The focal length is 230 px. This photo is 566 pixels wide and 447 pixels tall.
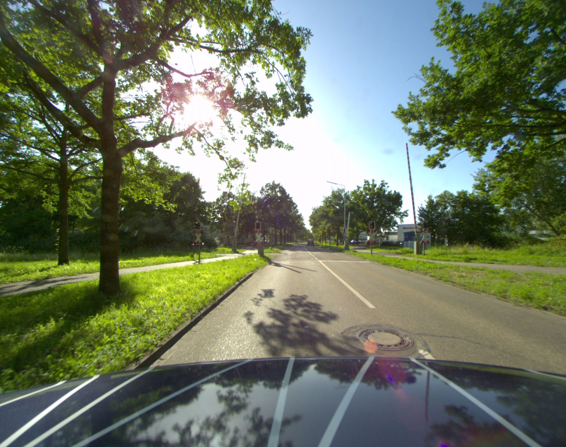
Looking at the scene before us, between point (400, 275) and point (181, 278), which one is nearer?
point (181, 278)

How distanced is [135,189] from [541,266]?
1853cm

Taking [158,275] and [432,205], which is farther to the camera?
[432,205]

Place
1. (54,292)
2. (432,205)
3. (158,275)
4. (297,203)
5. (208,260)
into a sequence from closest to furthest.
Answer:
(54,292)
(158,275)
(208,260)
(432,205)
(297,203)

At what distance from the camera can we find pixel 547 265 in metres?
11.3

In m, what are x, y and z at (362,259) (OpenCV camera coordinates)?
(5.97, 2.67, 17.12)

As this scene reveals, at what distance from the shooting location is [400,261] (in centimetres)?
1384

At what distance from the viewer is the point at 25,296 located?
6.93 m

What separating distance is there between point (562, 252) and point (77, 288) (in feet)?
89.3

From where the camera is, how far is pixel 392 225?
46510mm

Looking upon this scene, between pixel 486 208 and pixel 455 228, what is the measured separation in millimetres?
4471

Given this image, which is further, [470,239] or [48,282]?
[470,239]

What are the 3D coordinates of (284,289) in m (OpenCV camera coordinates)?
(0.07, 2.12, 7.37)

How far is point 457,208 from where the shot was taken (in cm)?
3278

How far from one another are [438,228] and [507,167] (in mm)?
30466

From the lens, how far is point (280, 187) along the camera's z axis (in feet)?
168

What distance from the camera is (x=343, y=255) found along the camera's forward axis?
65.5 ft

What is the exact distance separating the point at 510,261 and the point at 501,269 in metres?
3.65

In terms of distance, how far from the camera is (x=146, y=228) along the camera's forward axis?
29.5 m

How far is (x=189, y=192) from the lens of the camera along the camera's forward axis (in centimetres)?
3919

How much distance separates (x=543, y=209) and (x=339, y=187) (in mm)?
29112

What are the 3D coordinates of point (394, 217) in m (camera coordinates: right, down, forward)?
(22.14, -1.19, 45.62)

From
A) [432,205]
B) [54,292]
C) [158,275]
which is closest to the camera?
[54,292]
